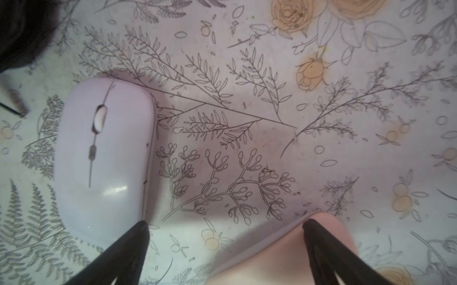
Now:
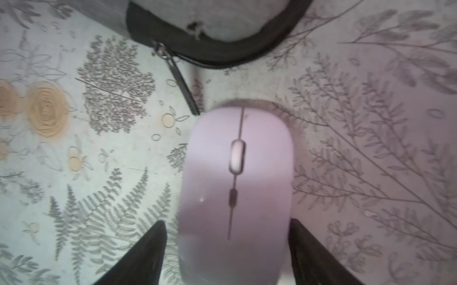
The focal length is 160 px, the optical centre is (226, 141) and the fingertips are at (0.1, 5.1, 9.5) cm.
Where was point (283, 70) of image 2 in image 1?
[68, 51]
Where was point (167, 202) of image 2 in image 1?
[40, 198]
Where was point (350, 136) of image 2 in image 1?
[136, 79]
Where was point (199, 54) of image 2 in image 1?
out of view
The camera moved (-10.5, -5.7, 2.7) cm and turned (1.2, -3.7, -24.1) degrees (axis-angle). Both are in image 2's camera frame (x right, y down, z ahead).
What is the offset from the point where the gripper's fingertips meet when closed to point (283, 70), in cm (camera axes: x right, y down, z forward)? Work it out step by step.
Match in image 1: (68, 51)
Lens distortion: small
With the camera's turn undone = (68, 51) rotated by (-1.2, 3.7, 24.1) degrees = (134, 9)
Shift in x = 134 - 283 = -149 px
Pixels from centre = 134 - 226 = -92 px
Depth = (focal length * move right - pixels from centre * move ahead) / shift = (160 * (-10.5) - (-92) * 2.7) / (-149) = (-1680 - (-248.4)) / (-149) = -1431.6 / (-149) = 9.6 cm
Right of the camera ~ 3.5 cm
Down from the camera ~ -4.0 cm
Offset = (right, down, depth) - fingertips = (3.5, -4.0, 9.6) - (0.1, 5.1, 9.5) = (3.4, -9.1, 0.1) cm
Between the fingers? no
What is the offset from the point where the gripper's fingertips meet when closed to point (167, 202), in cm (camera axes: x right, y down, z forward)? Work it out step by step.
Match in image 1: (40, 198)
Lens distortion: small
With the camera's turn undone = (40, 198) rotated by (-1.2, 3.7, 24.1) degrees = (55, 124)
Shift in x = 55 - 167 = -112 px
Pixels from centre = 55 - 226 = -171 px
Depth = (focal length * move right - pixels from centre * move ahead) / shift = (160 * (-10.5) - (-171) * 2.7) / (-112) = (-1680 - (-461.7)) / (-112) = -1218.3 / (-112) = 10.9 cm
Right of the camera ~ -4.0 cm
Down from the camera ~ 3.9 cm
Offset = (right, down, depth) - fingertips = (-4.0, 3.9, 10.9) - (0.1, 5.1, 9.5) = (-4.1, -1.2, 1.4) cm
Between the fingers? no
